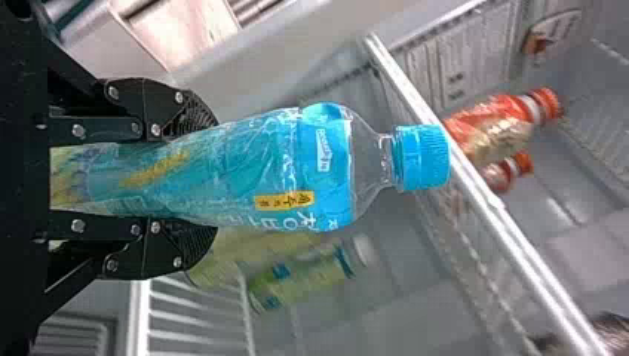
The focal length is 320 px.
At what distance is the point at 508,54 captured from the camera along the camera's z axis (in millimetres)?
430

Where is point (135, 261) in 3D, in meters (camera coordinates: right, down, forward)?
(-0.074, 0.035, 0.129)

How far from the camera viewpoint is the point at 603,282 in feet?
1.436

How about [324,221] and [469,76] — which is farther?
[469,76]

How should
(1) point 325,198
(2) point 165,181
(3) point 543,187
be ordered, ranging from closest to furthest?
(1) point 325,198 → (2) point 165,181 → (3) point 543,187

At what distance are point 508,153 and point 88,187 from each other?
1.123 feet

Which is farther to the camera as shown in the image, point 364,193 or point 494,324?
point 494,324

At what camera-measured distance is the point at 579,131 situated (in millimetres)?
525

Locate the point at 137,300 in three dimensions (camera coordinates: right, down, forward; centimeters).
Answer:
(-15.4, 10.5, 26.9)

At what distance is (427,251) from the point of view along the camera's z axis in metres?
0.549

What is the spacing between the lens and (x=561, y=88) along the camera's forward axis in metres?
0.512

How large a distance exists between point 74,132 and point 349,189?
95mm

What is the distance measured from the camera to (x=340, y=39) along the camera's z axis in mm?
346

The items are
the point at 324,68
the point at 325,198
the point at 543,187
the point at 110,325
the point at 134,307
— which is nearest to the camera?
the point at 325,198

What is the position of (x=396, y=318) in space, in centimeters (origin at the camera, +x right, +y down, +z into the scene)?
(12.3, 22.6, 51.2)

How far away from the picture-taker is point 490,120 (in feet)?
1.004

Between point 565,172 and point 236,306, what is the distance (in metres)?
0.563

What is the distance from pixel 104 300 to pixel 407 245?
0.614 meters

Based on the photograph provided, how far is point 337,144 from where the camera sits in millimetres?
110

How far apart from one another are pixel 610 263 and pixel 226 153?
561mm

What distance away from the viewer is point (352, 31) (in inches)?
13.52

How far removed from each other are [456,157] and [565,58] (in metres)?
0.374

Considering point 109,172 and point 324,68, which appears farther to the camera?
point 324,68
